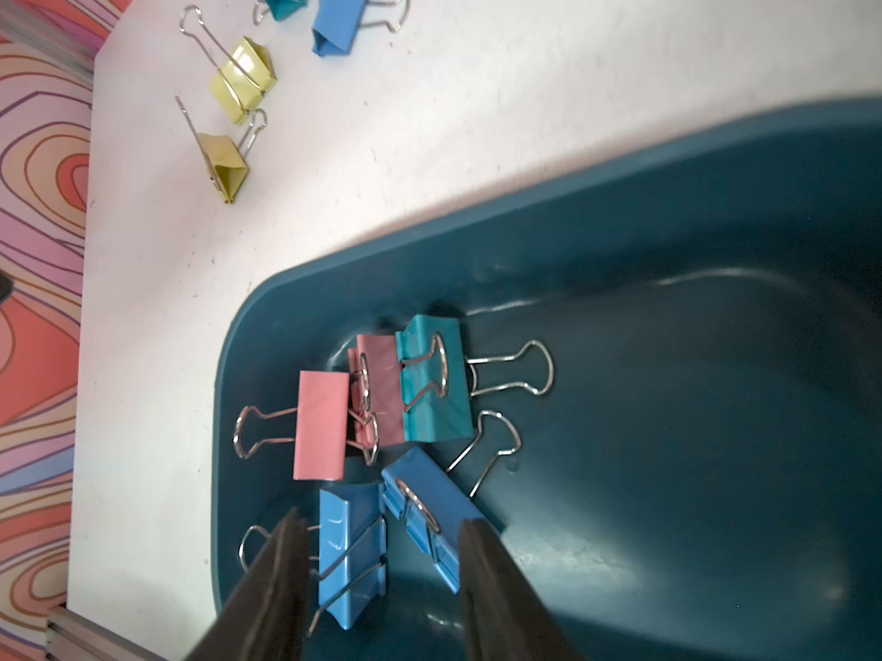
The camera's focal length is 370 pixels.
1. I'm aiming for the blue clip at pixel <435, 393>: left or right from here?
Right
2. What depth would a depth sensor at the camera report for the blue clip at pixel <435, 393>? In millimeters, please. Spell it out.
One hundred sixty-three millimetres
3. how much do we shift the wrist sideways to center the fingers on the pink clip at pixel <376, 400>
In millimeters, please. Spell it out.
Eight millimetres left
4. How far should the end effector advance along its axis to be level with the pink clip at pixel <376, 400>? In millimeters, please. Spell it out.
Eighty-four millimetres
